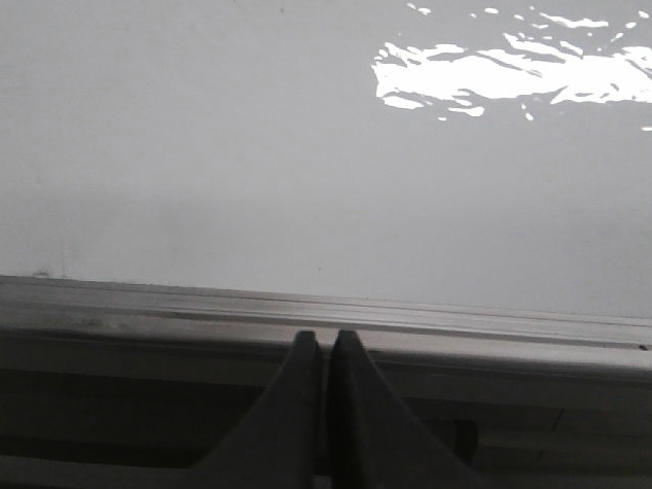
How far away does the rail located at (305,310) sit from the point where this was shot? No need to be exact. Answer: ~0.19 m
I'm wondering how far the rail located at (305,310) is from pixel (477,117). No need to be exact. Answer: ~0.10 m
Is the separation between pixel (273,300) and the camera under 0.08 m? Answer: no
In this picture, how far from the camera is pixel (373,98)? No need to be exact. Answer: ~0.20 m
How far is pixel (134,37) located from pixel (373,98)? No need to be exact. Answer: ~0.10 m
